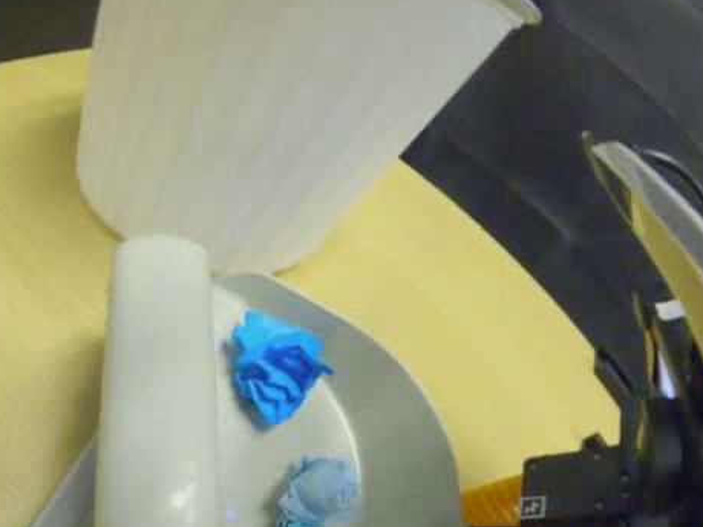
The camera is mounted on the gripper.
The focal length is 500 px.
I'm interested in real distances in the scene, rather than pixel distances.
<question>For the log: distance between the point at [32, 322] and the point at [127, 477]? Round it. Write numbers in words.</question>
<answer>Fourteen centimetres</answer>
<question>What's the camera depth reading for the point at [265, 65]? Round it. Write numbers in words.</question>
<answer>Seventeen centimetres</answer>
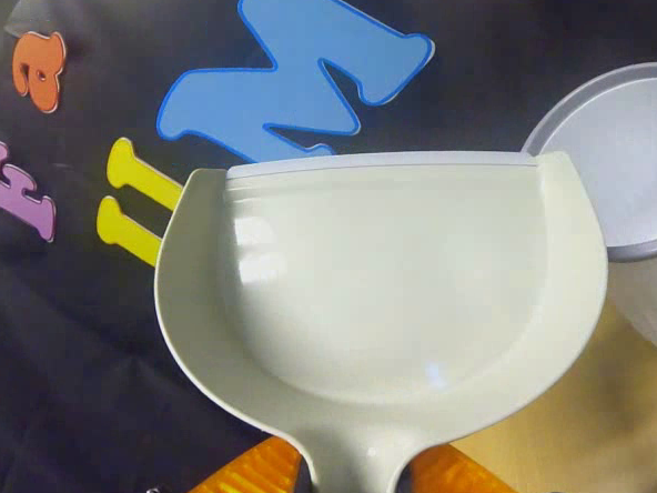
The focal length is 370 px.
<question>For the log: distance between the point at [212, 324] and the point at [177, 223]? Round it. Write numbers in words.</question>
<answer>Six centimetres</answer>
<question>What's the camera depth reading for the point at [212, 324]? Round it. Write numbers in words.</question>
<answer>Sixteen centimetres</answer>
